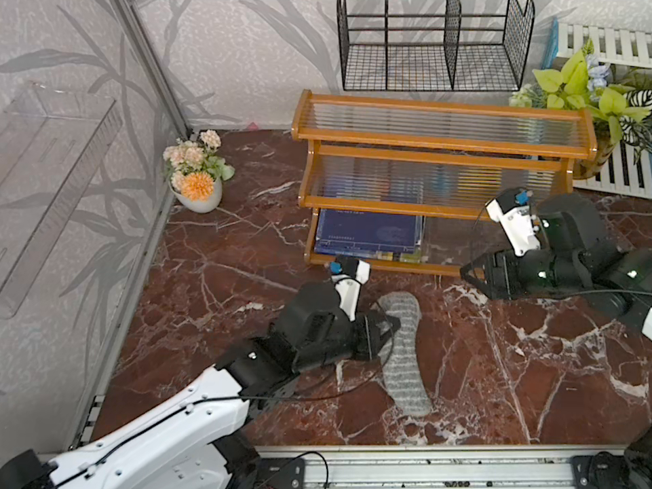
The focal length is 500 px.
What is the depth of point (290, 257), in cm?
100.1
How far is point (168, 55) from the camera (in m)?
1.105
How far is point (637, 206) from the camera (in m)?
1.092
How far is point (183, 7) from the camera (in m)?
1.018
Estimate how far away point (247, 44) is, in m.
1.090
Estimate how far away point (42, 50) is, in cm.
79.8
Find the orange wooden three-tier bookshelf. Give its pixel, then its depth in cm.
(387, 183), 107.6 cm
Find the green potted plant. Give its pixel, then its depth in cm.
(581, 81), 94.3 cm
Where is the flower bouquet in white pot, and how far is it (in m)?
(195, 170), 0.999 m
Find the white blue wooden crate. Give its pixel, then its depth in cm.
(646, 170), 112.9 cm
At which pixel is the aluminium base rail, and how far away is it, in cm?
(487, 487), 76.2 cm
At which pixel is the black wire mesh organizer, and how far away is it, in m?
(420, 32), 1.072 m
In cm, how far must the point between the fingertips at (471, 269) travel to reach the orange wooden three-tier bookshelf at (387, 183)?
36.6
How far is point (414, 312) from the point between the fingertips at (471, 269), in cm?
13.3
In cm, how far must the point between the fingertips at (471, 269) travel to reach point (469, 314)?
20.9
